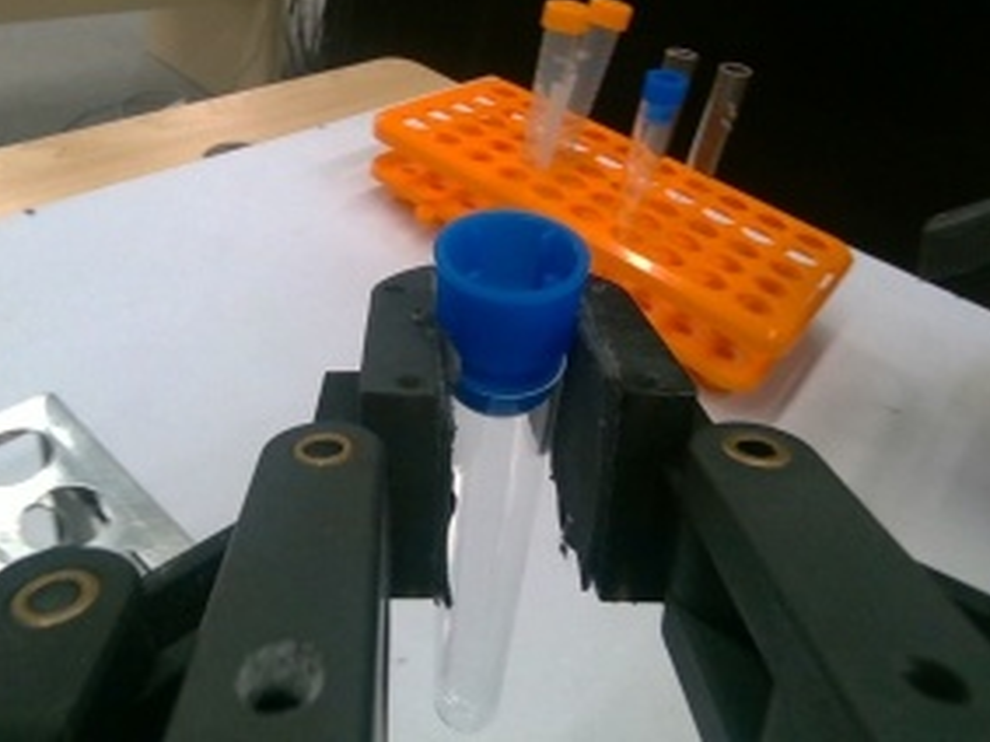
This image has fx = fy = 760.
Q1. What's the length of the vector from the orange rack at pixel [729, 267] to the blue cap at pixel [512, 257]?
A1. 11.8 in.

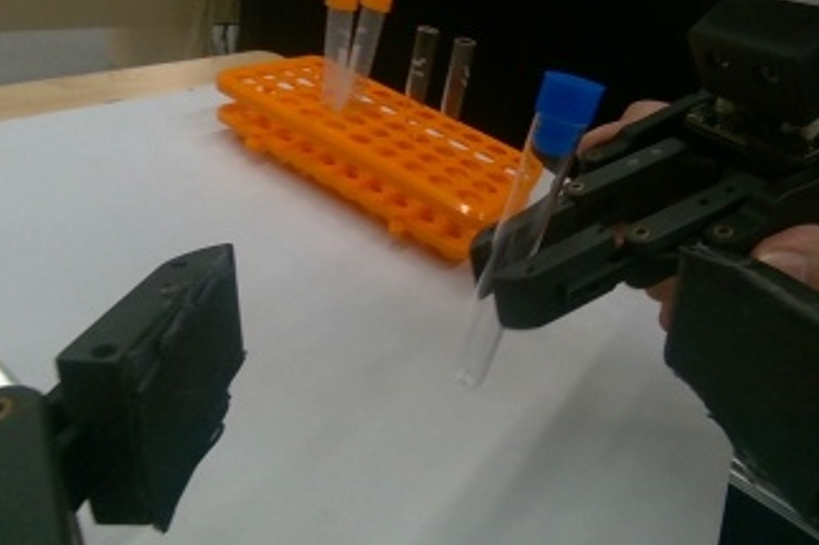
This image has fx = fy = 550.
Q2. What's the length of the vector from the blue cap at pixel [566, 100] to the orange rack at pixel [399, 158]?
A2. 9.0 in.

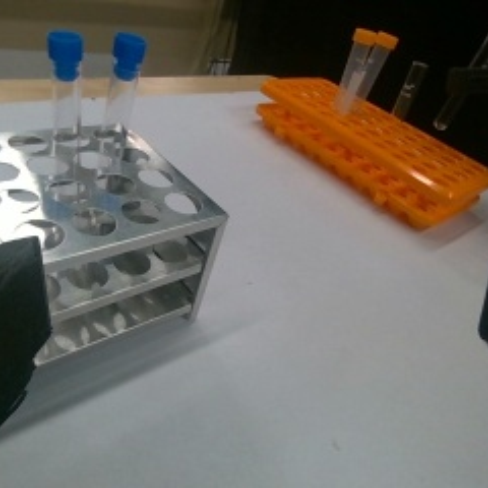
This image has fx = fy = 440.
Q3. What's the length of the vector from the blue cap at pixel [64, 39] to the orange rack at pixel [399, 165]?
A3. 12.1 in.

